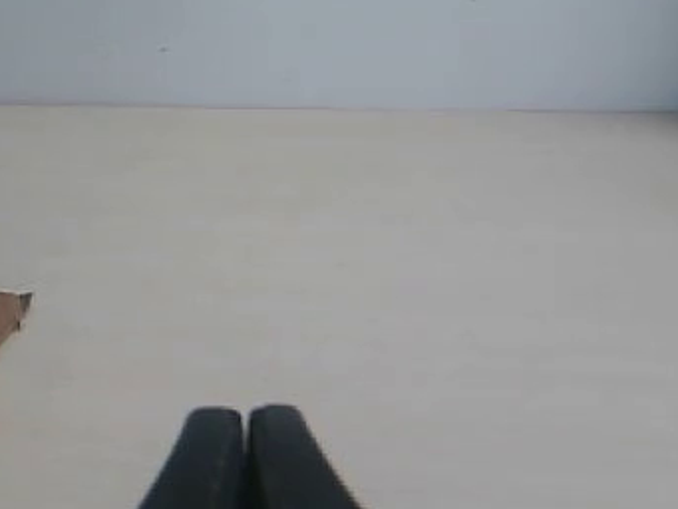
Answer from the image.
[INFO] depth of the surface at column 114, row 24: 64 cm.
[INFO] depth at the surface at column 420, row 116: 67 cm.
[INFO] distance camera to the surface at column 54, row 342: 45 cm.
[INFO] nearest pick (the surface at column 185, row 104, the surface at column 607, row 329): The surface at column 607, row 329.
[INFO] the surface at column 508, row 492 distance from viewpoint: 39 cm.
